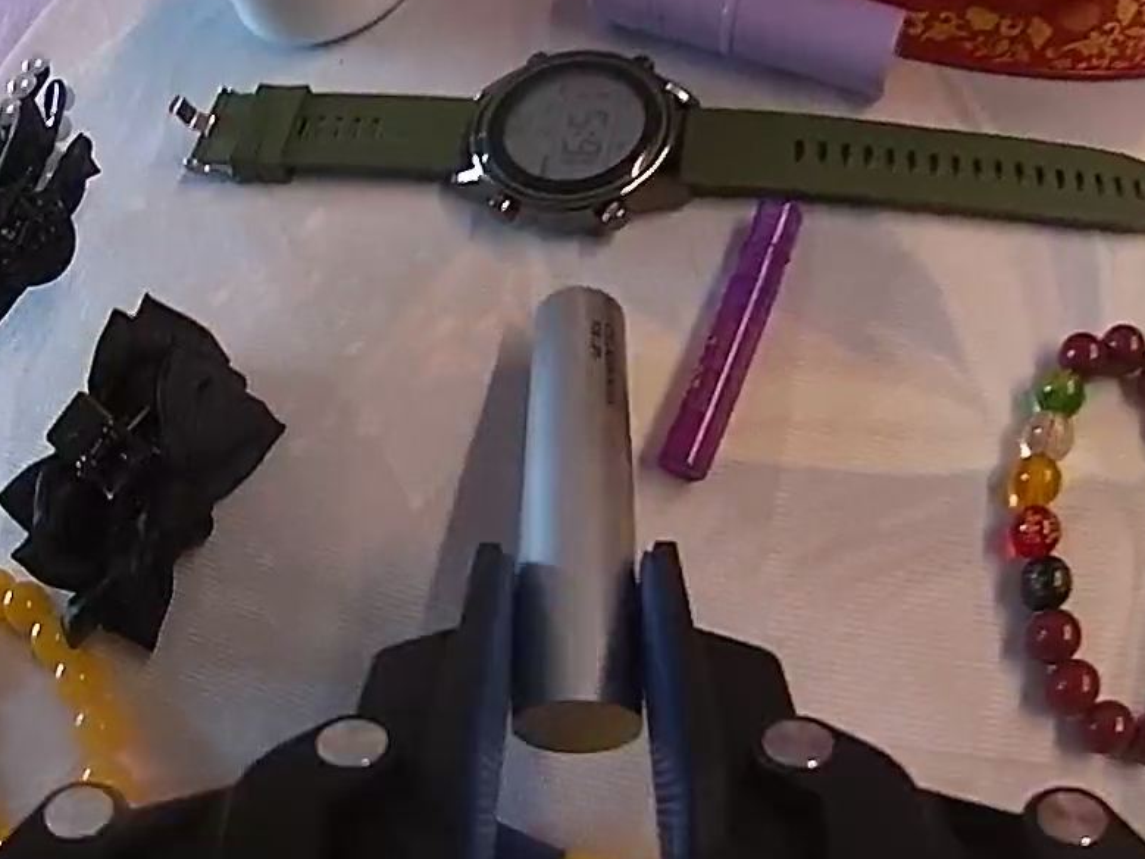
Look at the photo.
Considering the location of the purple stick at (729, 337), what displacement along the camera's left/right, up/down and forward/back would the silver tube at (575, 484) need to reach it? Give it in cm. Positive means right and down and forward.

2.9, -2.2, 3.3

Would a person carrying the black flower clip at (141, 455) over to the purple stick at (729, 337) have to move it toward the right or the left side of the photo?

right

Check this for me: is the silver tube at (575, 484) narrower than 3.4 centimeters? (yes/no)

yes

